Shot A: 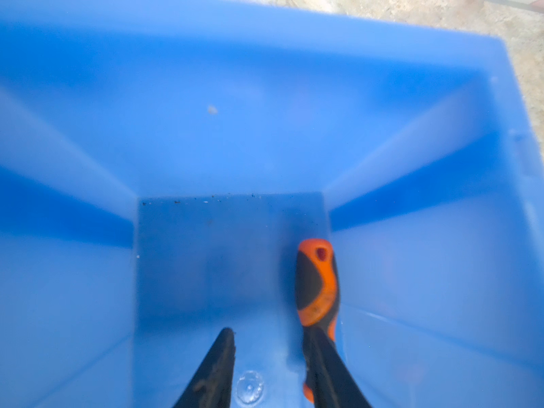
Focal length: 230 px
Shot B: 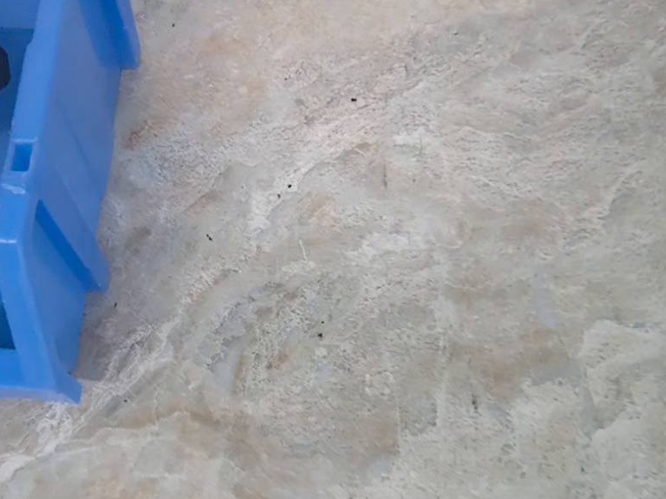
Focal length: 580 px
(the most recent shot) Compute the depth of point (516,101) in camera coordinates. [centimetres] Estimated at 35.7 centimetres.
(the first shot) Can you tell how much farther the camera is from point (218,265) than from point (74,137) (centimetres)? Point (218,265) is 6.5 centimetres farther back.
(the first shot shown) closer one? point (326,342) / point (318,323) Going with point (326,342).
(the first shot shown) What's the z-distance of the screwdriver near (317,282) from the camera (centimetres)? Roughly 12.5 centimetres from the viewpoint.
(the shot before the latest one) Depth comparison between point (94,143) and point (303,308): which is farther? It's point (303,308).
